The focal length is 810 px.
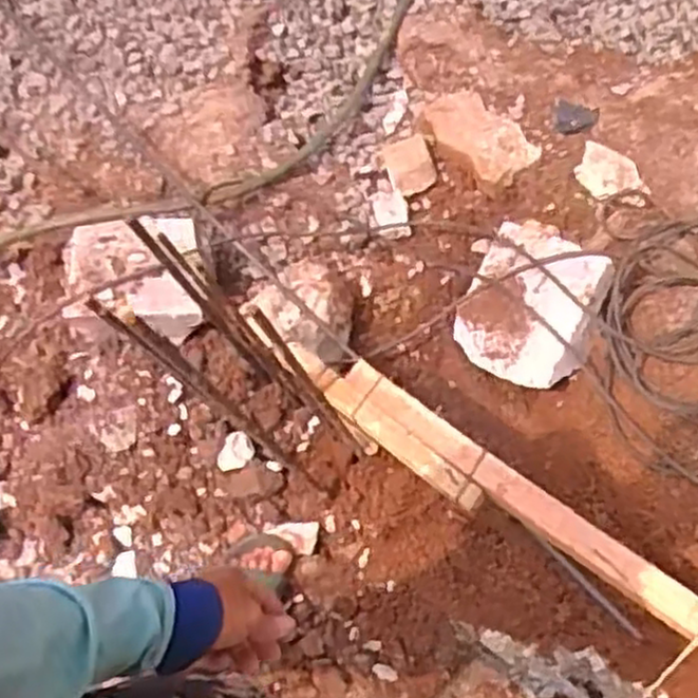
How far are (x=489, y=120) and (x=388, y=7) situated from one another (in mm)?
298

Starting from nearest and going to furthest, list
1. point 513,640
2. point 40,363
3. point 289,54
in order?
point 513,640 → point 40,363 → point 289,54

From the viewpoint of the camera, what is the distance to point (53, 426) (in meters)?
1.28

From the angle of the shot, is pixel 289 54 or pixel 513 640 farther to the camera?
pixel 289 54

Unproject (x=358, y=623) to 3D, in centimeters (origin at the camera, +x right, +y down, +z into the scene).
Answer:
(2.0, 43.7, 128.6)

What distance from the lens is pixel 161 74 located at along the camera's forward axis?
147.9cm

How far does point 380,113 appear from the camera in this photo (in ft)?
4.79

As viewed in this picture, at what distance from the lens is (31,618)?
1.606 feet

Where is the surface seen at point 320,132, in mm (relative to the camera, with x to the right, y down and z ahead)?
(-38, -372, 1464)

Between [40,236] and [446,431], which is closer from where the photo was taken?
[446,431]

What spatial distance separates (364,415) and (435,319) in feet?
0.97

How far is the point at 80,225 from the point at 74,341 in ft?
0.57

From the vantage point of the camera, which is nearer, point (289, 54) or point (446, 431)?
point (446, 431)

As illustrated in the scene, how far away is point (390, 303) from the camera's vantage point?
1341 mm

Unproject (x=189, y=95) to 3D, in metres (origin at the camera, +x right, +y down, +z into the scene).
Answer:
(-0.251, -0.418, 1.451)

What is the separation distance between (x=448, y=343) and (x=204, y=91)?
0.60m

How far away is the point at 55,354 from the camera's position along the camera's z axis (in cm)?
132.1

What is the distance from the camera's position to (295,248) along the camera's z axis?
4.572 ft

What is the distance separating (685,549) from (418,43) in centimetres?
98.5

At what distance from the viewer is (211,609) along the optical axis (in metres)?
0.62

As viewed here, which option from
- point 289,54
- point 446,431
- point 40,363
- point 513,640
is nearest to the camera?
point 446,431

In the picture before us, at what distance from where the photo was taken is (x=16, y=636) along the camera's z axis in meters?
0.48

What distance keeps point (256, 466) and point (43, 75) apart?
776mm
